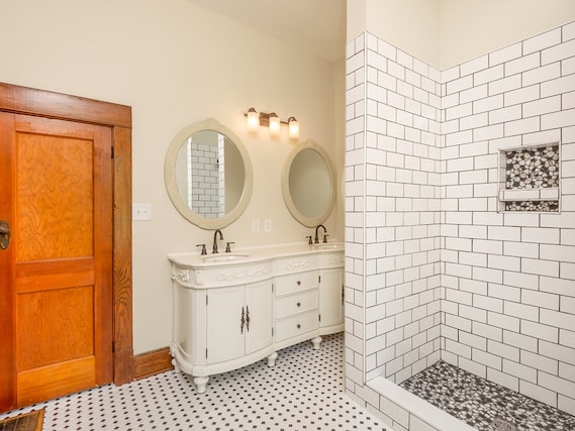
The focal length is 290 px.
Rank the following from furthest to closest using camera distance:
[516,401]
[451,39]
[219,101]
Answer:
[219,101] > [451,39] > [516,401]

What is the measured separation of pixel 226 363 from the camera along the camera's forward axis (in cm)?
202

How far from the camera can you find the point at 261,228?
2778 millimetres

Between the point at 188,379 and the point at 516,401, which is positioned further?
the point at 188,379

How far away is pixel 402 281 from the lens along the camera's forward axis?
188 centimetres

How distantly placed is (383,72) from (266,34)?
156cm

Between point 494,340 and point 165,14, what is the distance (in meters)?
3.30

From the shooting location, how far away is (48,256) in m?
1.95

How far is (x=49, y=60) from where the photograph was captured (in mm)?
1919

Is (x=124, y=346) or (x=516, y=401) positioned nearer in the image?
(x=516, y=401)

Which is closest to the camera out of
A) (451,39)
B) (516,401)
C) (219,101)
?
(516,401)

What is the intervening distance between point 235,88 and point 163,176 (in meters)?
1.03

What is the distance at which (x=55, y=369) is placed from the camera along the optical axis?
1.95m

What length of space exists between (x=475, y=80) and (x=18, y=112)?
9.53 ft

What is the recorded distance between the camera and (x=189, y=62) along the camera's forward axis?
2.40 m

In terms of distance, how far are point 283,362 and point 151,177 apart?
1.78 metres

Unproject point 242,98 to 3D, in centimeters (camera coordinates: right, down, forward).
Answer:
(-41, -106, 267)

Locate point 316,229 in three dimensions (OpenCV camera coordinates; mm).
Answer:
(317, 150, 3093)

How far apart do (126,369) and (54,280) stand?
785mm

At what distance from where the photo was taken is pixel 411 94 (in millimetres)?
1921

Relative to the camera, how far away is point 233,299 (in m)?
2.06

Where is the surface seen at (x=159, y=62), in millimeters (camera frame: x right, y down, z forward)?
(-978, -1177, 2275)

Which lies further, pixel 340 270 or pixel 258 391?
pixel 340 270
